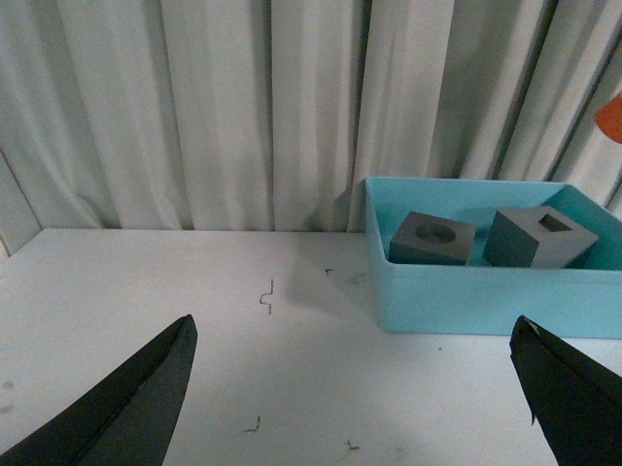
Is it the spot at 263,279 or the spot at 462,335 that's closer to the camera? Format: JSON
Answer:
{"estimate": "spot at 462,335"}
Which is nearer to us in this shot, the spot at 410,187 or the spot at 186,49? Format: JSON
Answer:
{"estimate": "spot at 186,49"}
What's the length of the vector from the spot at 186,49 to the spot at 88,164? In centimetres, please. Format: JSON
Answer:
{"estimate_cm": 24.3}
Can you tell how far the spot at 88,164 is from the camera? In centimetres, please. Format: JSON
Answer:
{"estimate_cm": 58.4}
